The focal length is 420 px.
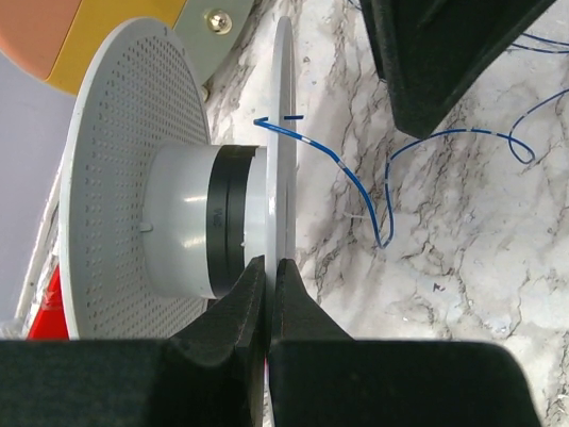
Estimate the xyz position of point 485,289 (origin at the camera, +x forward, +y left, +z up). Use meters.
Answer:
(0.321, -0.157, -0.059)

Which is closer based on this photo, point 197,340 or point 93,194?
point 197,340

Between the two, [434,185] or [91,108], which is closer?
[91,108]

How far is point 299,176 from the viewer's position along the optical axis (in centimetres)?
40.8

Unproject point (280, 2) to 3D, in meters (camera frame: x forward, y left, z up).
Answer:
(0.426, 0.004, 0.216)

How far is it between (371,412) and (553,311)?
0.334m

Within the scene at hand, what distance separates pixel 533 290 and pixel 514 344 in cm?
4.4

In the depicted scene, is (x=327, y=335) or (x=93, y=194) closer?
(x=327, y=335)

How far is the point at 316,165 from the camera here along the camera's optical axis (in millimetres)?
400

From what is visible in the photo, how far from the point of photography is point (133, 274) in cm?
17.4

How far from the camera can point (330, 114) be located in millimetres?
393

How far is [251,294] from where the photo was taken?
0.107m

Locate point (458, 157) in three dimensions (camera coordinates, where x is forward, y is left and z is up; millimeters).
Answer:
(334, -141, 46)

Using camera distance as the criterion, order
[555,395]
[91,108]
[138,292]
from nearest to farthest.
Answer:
[91,108]
[138,292]
[555,395]

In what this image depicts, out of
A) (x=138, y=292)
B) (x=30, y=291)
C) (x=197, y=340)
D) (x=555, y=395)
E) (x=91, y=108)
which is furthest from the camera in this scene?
(x=30, y=291)

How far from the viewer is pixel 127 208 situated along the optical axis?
0.167 m

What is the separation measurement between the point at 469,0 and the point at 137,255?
0.150m

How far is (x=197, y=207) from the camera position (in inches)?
7.24

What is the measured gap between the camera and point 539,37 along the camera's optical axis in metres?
0.307

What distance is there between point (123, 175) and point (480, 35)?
131 mm

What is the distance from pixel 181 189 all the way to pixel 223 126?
28.5cm

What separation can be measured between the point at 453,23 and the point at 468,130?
244mm

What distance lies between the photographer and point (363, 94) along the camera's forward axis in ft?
1.239
